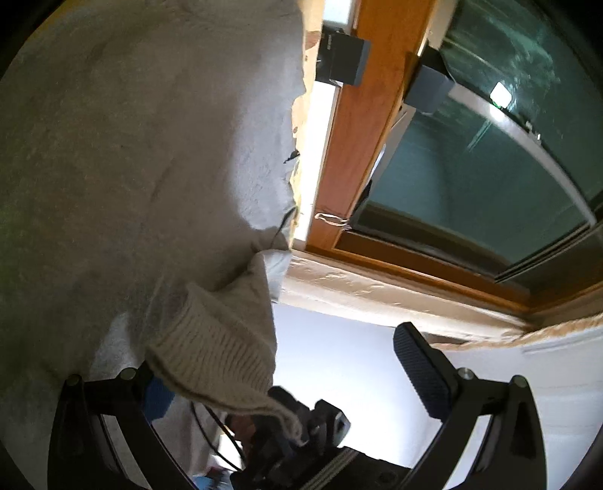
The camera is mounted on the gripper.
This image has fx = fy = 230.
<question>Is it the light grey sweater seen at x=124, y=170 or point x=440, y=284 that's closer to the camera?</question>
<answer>the light grey sweater seen at x=124, y=170</answer>
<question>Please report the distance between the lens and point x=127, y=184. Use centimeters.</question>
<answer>6.5 cm</answer>
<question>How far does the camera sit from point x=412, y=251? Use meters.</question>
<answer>0.943 m</answer>
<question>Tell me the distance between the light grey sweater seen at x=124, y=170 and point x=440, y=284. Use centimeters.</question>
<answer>116.0 cm</answer>
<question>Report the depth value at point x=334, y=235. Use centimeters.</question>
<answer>83.6 cm</answer>
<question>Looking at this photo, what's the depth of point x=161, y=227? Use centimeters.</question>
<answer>9.7 cm</answer>
